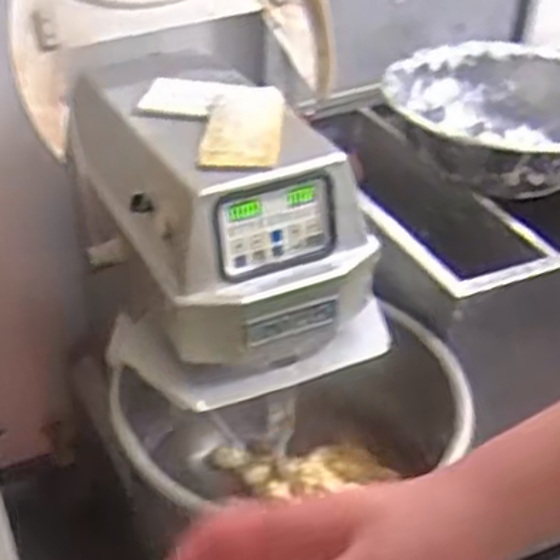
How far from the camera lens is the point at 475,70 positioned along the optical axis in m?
1.85

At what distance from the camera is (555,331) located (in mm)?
1418

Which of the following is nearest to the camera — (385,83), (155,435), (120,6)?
(120,6)

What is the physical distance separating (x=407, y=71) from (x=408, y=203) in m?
0.34

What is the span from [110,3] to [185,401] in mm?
561

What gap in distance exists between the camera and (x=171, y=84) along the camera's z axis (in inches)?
53.64

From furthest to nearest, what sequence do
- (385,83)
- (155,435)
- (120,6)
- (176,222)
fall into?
(385,83)
(155,435)
(120,6)
(176,222)

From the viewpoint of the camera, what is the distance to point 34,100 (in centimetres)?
127.7

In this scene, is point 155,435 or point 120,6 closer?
point 120,6

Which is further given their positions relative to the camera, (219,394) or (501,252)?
(501,252)

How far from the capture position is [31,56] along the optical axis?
4.087 feet

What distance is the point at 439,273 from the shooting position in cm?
139.9

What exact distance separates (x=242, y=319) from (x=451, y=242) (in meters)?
0.59

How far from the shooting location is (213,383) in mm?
1218

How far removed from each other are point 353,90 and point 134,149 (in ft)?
2.67

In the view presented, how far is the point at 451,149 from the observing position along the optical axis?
5.187 feet

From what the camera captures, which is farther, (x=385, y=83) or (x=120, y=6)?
(x=385, y=83)

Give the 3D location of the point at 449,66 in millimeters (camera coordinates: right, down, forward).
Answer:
(326, -416, 1840)

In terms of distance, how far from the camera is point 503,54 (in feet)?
5.93

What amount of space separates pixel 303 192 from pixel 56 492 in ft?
3.04

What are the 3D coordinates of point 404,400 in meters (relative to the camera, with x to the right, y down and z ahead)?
(0.200, 0.196, 1.542)

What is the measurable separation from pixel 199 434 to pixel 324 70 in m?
0.65

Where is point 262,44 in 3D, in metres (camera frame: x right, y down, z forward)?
(-0.034, -0.426, 1.675)
